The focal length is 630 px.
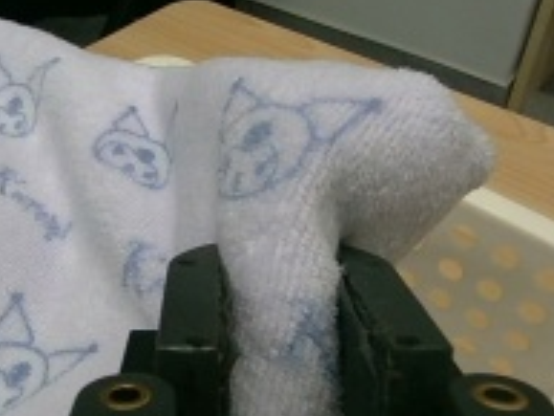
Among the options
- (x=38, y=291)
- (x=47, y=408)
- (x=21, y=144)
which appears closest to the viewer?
(x=47, y=408)

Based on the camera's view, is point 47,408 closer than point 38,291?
Yes

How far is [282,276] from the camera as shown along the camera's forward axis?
87mm

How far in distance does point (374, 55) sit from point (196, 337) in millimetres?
1441

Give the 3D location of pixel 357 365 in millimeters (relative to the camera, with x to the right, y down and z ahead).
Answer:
(10, 20, 80)

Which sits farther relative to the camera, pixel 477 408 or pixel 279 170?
pixel 279 170

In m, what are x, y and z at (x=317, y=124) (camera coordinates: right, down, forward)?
(0.006, -0.012, 0.096)

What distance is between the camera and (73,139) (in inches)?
5.72

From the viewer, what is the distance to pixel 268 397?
0.083 metres

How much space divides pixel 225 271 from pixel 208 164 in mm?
27

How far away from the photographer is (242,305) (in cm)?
8.8

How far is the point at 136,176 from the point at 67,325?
4.0 cm

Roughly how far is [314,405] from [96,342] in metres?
0.039

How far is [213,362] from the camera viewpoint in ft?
0.233

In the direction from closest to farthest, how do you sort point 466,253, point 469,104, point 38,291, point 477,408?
point 477,408
point 38,291
point 466,253
point 469,104

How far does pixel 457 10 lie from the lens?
1.338 m

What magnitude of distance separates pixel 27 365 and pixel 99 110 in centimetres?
7.3

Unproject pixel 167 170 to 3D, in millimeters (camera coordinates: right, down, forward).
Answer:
(-24, -8, 134)

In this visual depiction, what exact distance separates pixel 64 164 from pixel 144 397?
0.088 metres

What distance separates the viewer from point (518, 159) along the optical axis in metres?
0.366

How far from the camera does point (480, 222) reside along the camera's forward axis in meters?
0.212

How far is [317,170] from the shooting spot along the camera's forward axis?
0.093 metres

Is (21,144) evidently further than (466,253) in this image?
No
